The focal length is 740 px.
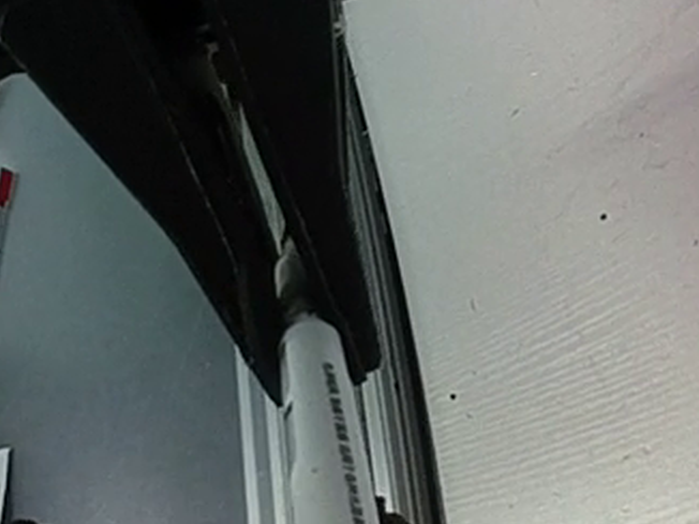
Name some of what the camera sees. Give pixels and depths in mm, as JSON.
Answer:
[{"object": "white marker", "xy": [329, 460], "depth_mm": 91}]

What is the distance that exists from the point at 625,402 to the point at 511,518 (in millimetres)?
66

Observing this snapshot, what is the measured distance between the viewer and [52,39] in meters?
0.102

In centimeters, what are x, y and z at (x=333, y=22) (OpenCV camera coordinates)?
(-0.2, -3.6, 10.7)

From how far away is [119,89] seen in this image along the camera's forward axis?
0.105 m

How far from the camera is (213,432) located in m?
0.408

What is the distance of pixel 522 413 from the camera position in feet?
0.997

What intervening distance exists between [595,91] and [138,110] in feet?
0.862

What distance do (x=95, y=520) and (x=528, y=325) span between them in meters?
0.313

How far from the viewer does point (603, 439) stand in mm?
278

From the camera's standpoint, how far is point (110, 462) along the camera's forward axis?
0.458 meters

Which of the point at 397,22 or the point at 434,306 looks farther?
the point at 397,22

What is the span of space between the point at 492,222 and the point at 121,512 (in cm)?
29.0

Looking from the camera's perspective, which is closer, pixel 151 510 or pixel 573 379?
pixel 573 379

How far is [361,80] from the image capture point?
16.49 inches

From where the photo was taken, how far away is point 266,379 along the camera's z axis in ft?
0.385

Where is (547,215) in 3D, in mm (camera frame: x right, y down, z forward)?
(88, -19, 321)

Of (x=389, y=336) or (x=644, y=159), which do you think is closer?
(x=644, y=159)
